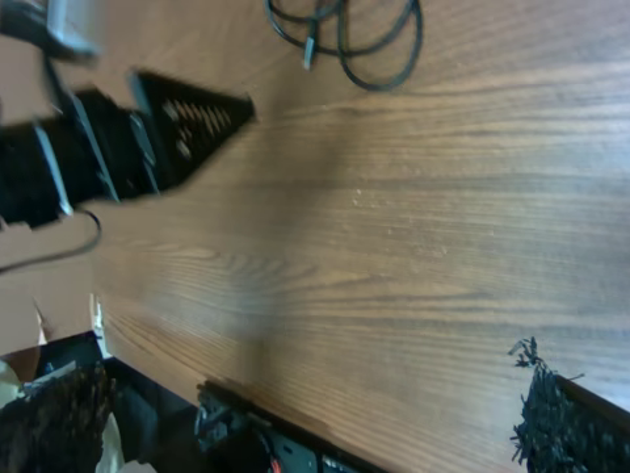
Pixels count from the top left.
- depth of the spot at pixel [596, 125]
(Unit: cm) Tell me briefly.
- Relative to the camera, the spot at pixel [596, 125] sits at a depth of 26.5 cm.
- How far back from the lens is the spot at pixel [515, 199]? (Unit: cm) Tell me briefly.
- The distance between the lens and the spot at pixel [515, 199] is 30.6 cm.
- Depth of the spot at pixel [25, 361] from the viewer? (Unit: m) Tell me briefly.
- The spot at pixel [25, 361] appears at a camera distance of 0.874 m.
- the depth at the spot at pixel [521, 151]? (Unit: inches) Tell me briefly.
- From the viewpoint of this photo, the spot at pixel [521, 151] is 11.7 in away.
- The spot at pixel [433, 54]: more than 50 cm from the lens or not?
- no
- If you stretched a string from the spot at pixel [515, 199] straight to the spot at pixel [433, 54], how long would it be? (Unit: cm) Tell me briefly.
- Going straight from the spot at pixel [515, 199] to the spot at pixel [433, 54] covers 12.9 cm.
